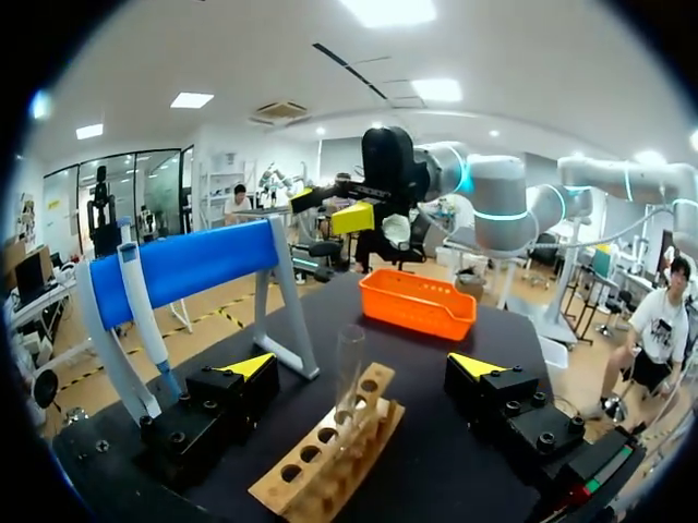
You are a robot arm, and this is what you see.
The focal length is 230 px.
1. Could you estimate how far the surface at (268, 298) is from the camera? A rough figure will do.
around 224 cm
2. How far apart are the surface at (515, 339) and the surface at (296, 154) in real space, point to point? A rough figure will do.
around 630 cm
3. How far does the surface at (255, 197) lie from the point of view of this shot? A rough figure will do.
around 458 cm
